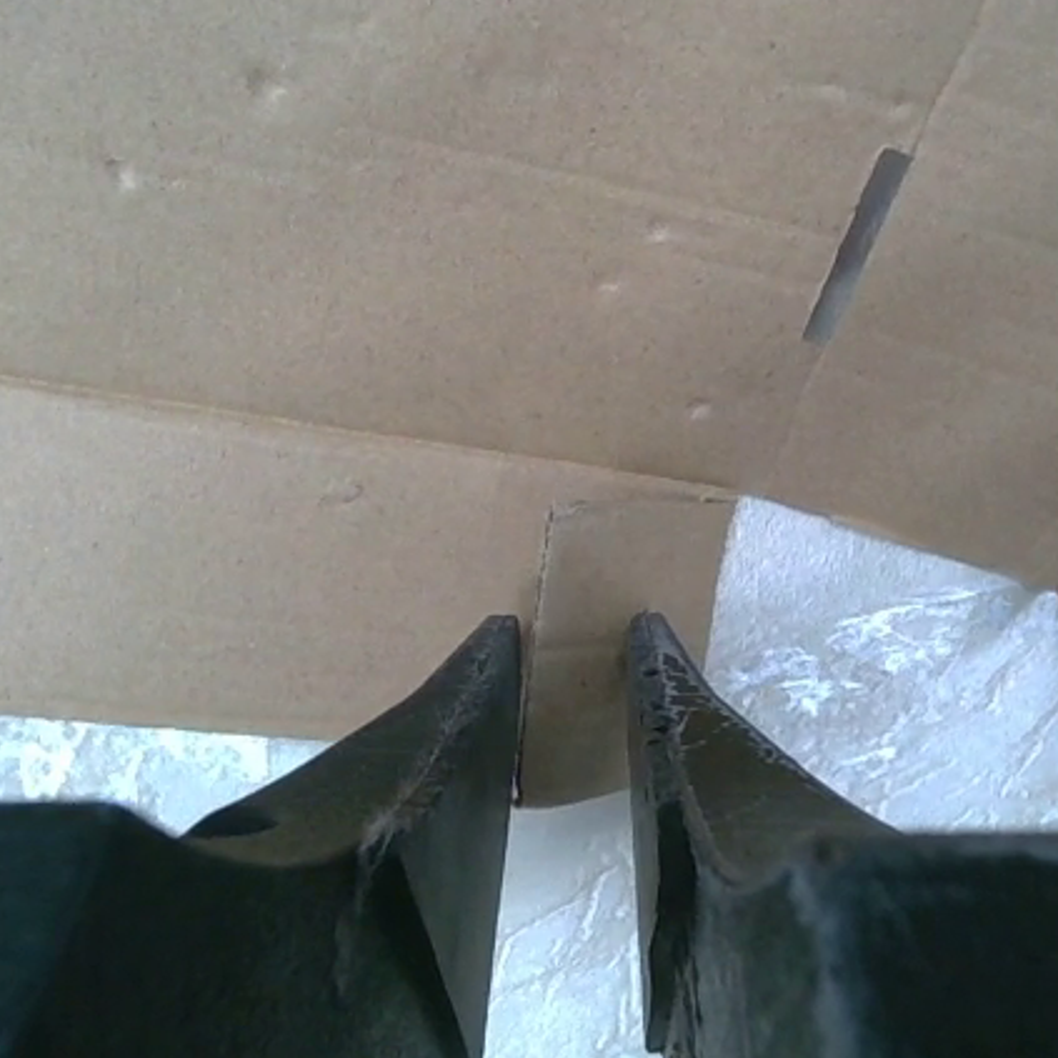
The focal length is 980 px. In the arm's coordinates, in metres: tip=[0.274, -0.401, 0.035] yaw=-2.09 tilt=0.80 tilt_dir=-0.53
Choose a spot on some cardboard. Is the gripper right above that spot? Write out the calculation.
Cardboard: at (433, 191)
Where the gripper would land: (575, 630)
Error right in the picture ≈ -0.019 m
Error up in the picture ≈ 0.064 m
Picture right, in the arm's axes = (cos(yaw), sin(yaw)) = (cos(-2.09), sin(-2.09)) = (-0.496, -0.868)
Picture up, in the arm's axes = (-sin(yaw), cos(yaw)) = (0.868, -0.496)
Move = error right * picture right + error up * picture up = -0.019 * (-0.496, -0.868) + 0.064 * (0.868, -0.496) = (0.065, -0.015) m
New position = tip + move = (0.274, -0.401) + (0.065, -0.015) = (0.339, -0.416) m
Distance to move = sqrt(0.065^2 + (-0.015)^2) = 0.067 m
Lined up (within 0.02 m)? 0.067 >= 0.02, so no
